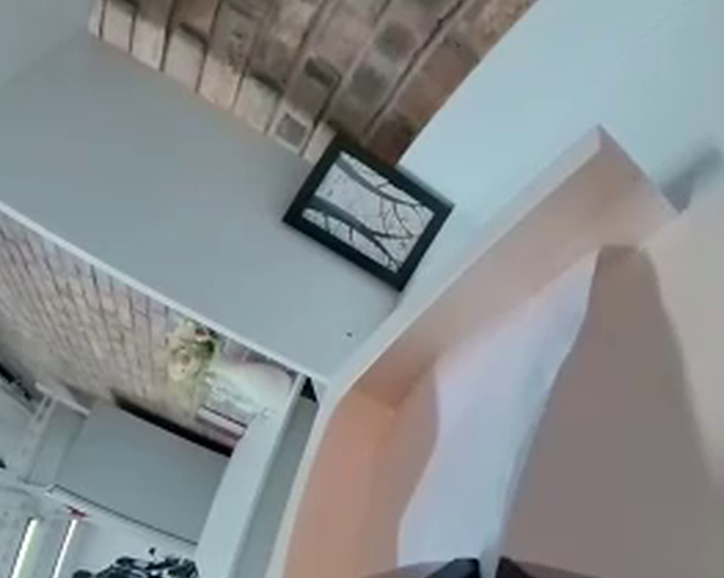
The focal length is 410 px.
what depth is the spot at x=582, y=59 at around 0.31m
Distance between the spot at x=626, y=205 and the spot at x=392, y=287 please around 0.36m
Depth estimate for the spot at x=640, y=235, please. around 0.15m
